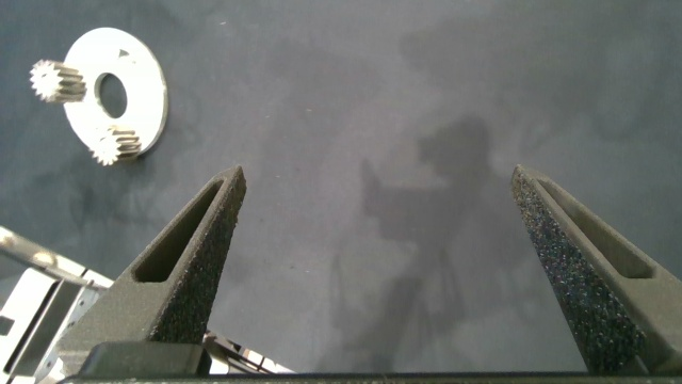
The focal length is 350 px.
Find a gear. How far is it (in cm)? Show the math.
Pixel: (55, 79)
Edges: (57, 62), (57, 101)
Apparent size = 101 − 62 = 39 px
Physical size ≈ 4.1 cm
Depth = focal length × physical size ÷ apparent size = 350 × 4.1 ÷ 39 = 36.8 cm
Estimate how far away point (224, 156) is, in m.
0.363
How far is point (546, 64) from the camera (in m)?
0.270
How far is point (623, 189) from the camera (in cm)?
27.0
